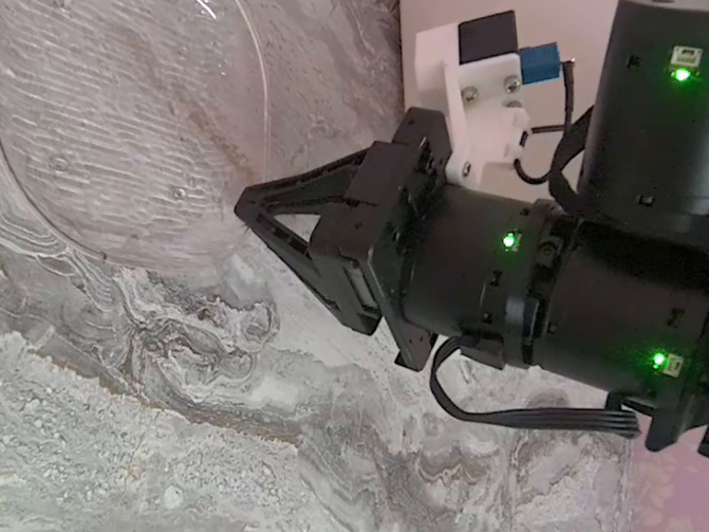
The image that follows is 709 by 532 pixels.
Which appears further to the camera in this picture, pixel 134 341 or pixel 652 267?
pixel 134 341

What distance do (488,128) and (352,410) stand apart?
17.1cm

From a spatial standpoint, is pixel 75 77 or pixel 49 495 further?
pixel 75 77

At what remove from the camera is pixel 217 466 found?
34.2 centimetres

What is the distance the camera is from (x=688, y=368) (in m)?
0.24

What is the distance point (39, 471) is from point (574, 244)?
0.22 meters

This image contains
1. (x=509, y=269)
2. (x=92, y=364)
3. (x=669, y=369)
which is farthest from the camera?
(x=92, y=364)

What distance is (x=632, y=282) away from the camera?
25.0cm

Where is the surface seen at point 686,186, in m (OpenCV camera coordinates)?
(0.094, -0.020, 0.228)

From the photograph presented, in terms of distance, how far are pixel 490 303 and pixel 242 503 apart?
16.7cm

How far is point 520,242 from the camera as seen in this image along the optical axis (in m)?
0.27

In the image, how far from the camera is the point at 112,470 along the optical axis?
295 mm

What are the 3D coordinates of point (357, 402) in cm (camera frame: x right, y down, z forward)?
(0.0, 7.8, 42.9)

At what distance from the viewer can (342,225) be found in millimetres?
272

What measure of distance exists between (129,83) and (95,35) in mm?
23

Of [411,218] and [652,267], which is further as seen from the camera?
[411,218]

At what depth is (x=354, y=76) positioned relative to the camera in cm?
45.9

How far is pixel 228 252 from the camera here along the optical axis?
364 millimetres

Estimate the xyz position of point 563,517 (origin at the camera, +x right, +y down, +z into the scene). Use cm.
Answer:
(17.4, 20.3, 62.0)

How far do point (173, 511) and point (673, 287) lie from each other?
224mm

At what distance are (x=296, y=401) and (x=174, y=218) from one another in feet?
0.39

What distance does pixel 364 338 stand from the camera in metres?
0.44

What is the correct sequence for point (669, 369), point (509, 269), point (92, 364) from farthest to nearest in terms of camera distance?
1. point (92, 364)
2. point (509, 269)
3. point (669, 369)
